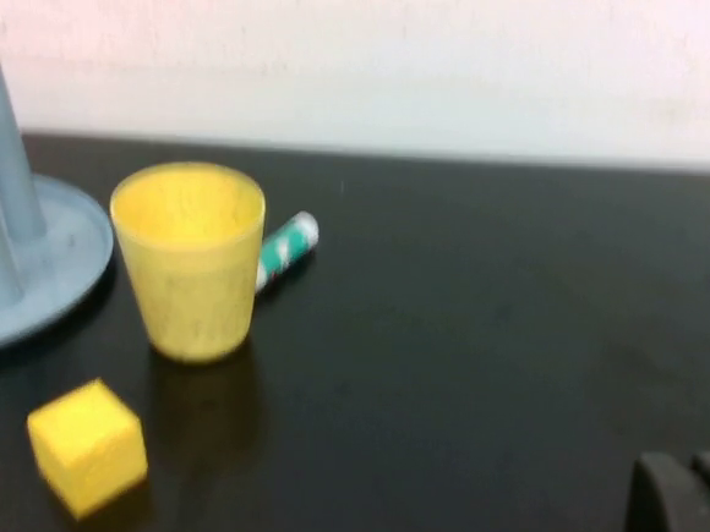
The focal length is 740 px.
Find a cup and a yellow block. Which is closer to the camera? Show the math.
Cup: pixel (190, 259), depth ~ 35.8 cm
Yellow block: pixel (87, 445), depth ~ 31.5 cm
Depths: 31.5 < 35.8
Closer: yellow block
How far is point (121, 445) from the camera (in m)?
0.326
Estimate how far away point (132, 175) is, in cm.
55.5
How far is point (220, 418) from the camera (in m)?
0.377
